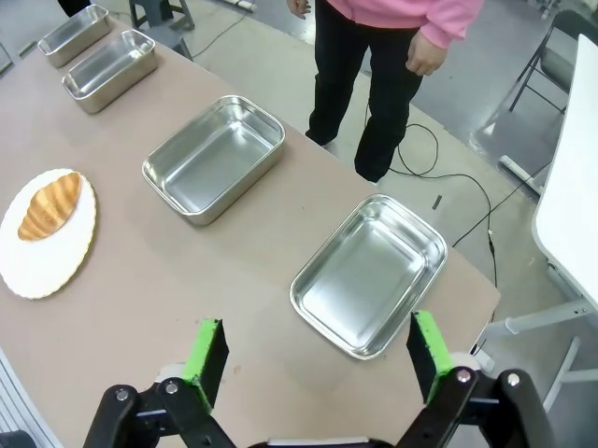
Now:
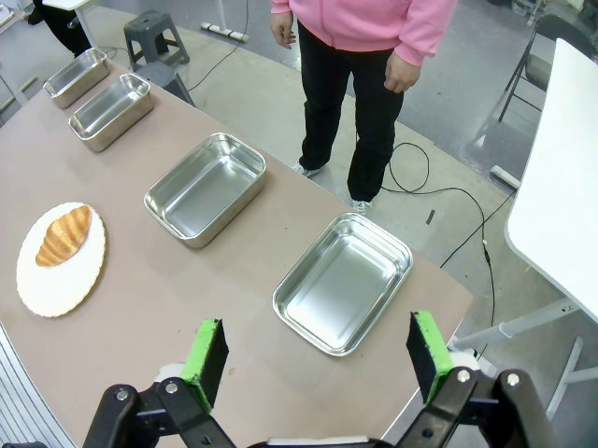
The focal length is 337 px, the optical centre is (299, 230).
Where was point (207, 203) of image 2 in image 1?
[214, 174]
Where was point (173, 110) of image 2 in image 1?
[179, 70]
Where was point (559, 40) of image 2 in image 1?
[581, 36]
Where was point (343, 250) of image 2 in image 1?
[367, 236]
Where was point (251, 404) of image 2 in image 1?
[259, 407]
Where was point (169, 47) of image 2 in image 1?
[174, 13]
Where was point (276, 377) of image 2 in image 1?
[287, 378]
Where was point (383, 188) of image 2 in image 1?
[391, 169]
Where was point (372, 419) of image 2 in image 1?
[388, 425]
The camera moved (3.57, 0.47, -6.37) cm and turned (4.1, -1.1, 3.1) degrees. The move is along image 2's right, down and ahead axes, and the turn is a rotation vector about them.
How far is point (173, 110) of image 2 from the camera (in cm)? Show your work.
Match in image 1: (179, 70)
Lens distortion: too large to triangulate
Depth ≈ 65.7 cm
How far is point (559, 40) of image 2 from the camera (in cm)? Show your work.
Match in image 1: (581, 36)
Lens distortion: too large to triangulate
Depth ≈ 91.7 cm
